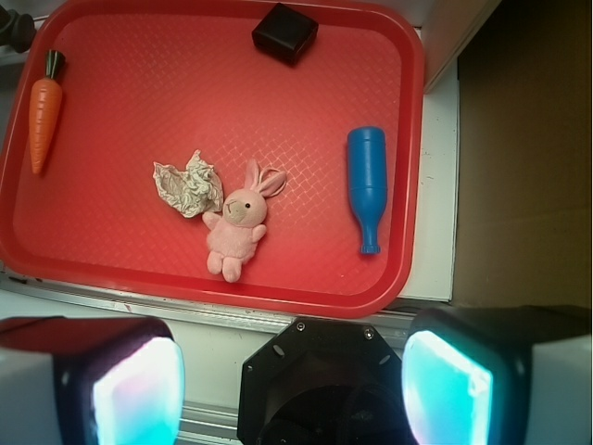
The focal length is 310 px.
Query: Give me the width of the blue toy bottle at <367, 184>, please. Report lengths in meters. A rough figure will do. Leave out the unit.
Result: 0.03
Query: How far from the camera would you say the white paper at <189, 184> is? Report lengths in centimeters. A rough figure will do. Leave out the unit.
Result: 26
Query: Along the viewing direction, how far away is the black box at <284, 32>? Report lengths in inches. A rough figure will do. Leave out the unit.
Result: 11
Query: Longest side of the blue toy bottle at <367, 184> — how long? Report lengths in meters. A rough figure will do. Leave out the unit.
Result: 0.11
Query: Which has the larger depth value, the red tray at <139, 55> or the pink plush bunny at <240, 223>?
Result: red tray
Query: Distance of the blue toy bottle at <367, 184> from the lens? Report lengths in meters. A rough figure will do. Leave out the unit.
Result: 0.26
